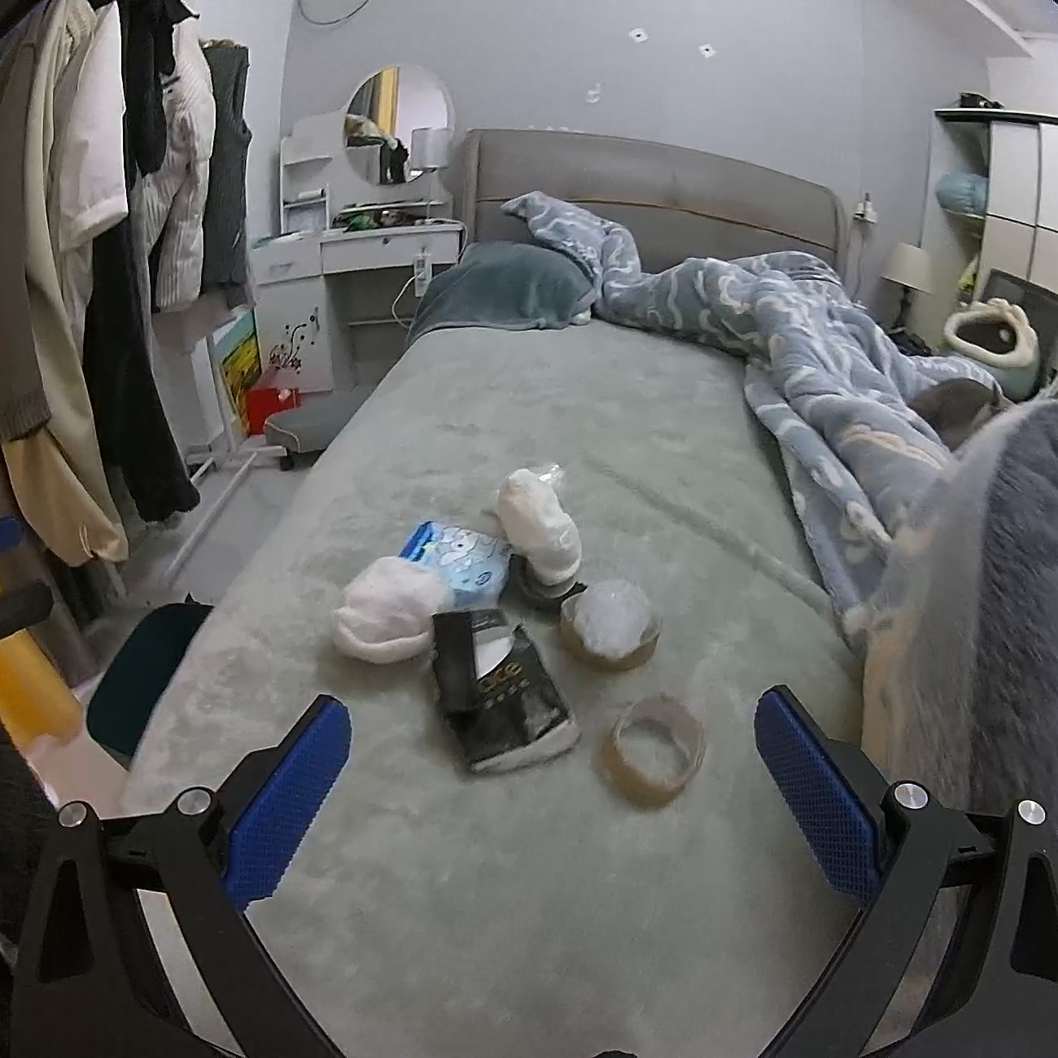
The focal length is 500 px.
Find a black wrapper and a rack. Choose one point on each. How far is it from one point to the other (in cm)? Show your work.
Black wrapper: pixel (504, 692), depth ≈ 22.9 cm
Rack: pixel (203, 520), depth ≈ 107.0 cm
Difference in the image plane ≈ 89.6 cm
Depth difference = 107.0 - 22.9 = 84.1 cm
Distance = √(difference in the image plane² + depth difference²) = √(89.6² + 84.1²) = 122.9 cm
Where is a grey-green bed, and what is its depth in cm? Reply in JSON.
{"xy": [521, 912], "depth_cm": 15.6}
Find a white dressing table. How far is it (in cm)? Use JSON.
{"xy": [358, 261], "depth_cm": 140.2}
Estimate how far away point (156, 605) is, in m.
0.799
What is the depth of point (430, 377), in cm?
68.1
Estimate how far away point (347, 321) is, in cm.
172.2
